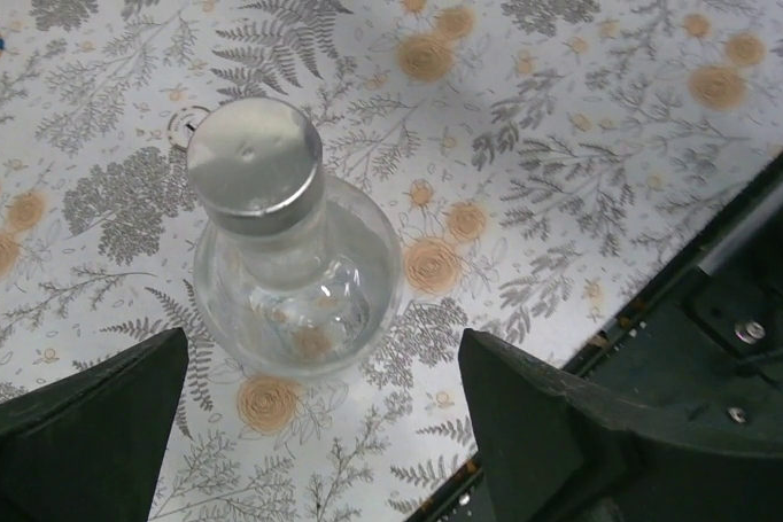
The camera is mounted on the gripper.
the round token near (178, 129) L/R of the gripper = left
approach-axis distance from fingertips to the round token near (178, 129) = 25.6cm
